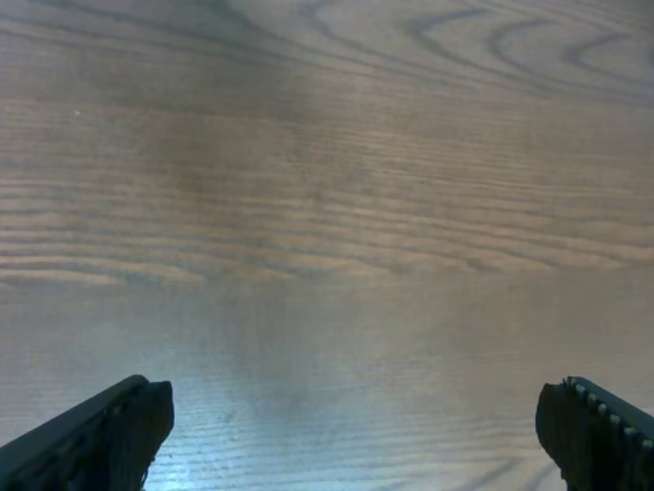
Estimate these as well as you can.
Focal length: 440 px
Distance, the point at x=229, y=81 to the point at x=383, y=216?
A. 36cm
B. 26cm
C. 18cm
C
The point at x=222, y=352 further away than the point at x=600, y=111?
A. Yes
B. No
B
Measure the straight-line distance from the point at x=150, y=139 to the point at x=244, y=194.
A. 9cm
B. 16cm
A
I'd like the distance from the camera to the point at x=150, y=139.
A. 37cm
B. 26cm
C. 53cm
D. 18cm
A
What is the depth value of the point at x=229, y=81?
A. 9cm
B. 39cm
C. 80cm
D. 19cm
B
